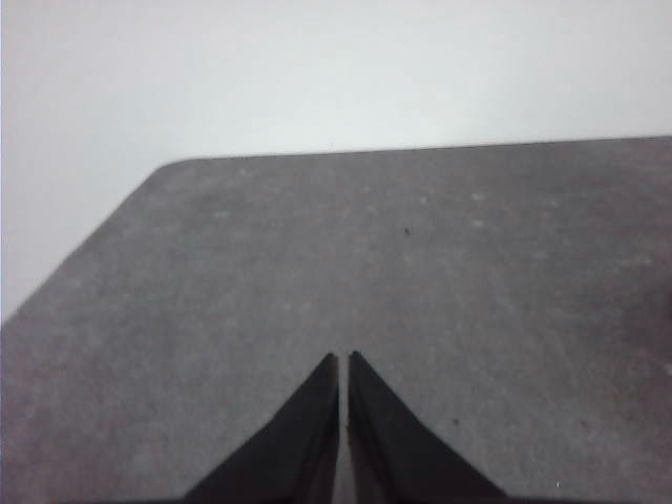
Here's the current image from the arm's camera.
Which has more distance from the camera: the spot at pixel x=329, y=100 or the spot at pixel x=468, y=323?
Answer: the spot at pixel x=329, y=100
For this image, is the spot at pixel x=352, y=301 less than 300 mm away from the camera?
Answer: no
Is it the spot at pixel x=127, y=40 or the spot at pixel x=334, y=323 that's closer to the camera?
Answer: the spot at pixel x=334, y=323
